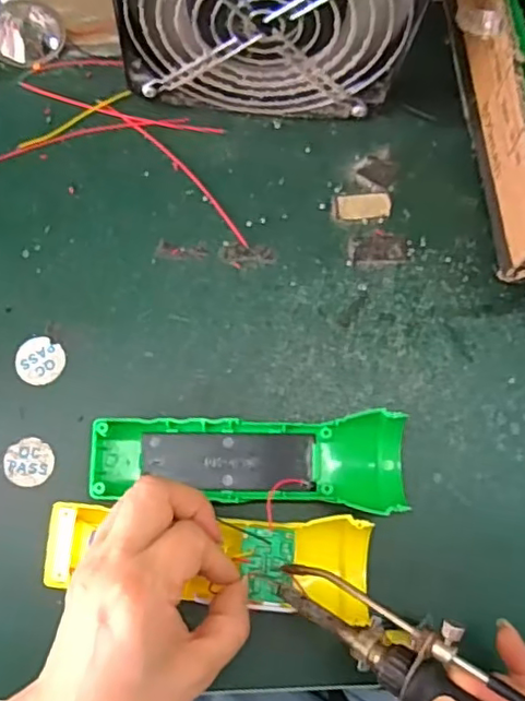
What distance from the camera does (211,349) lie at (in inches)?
14.40

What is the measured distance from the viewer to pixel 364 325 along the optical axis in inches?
14.81

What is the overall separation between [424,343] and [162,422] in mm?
153

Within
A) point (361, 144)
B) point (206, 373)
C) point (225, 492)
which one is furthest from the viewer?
point (361, 144)

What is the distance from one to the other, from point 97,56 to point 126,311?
0.17 m

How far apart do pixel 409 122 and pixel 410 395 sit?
16.6cm

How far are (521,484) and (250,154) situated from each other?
0.24 m

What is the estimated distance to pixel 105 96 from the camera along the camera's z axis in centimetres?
39.8

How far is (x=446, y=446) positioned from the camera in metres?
0.36

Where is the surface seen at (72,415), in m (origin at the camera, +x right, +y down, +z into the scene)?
(-0.106, 0.037, 0.351)

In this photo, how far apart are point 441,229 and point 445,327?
2.29 inches

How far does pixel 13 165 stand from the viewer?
0.39m

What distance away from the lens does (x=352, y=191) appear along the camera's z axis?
395 millimetres

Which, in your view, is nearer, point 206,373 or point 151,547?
point 151,547

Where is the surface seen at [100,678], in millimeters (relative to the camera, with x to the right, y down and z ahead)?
(-63, 128, 241)

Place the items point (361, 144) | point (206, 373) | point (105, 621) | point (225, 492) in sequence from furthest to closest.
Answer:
1. point (361, 144)
2. point (206, 373)
3. point (225, 492)
4. point (105, 621)

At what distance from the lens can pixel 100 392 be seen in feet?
1.17

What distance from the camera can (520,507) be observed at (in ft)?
1.18

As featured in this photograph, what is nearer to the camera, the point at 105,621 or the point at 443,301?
the point at 105,621

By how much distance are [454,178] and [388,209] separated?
47 mm

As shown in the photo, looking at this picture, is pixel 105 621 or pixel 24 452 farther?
pixel 24 452

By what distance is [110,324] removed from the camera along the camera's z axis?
366mm

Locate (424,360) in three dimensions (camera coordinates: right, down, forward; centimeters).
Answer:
(8.9, 0.7, 37.3)
